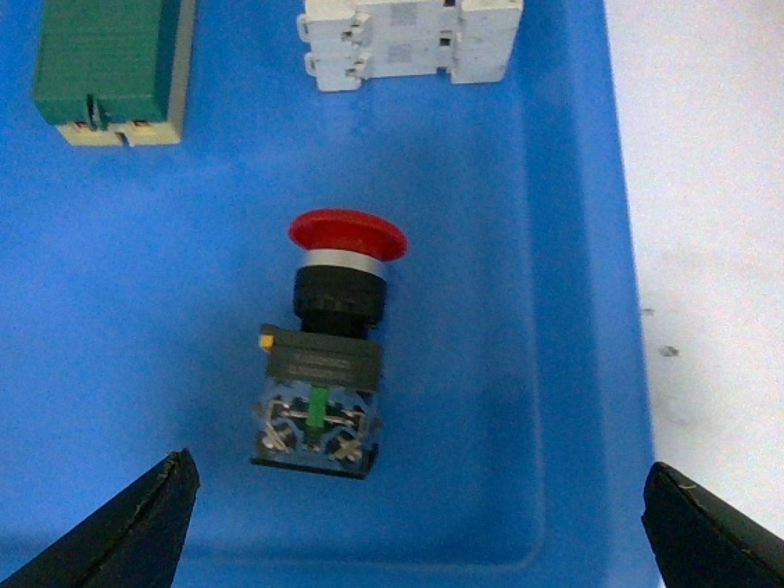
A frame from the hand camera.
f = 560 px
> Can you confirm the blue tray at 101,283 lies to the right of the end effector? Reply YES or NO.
NO
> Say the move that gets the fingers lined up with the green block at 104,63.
Left by 9.7 centimeters / up by 5.8 centimeters
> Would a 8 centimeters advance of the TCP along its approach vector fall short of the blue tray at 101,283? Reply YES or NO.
YES
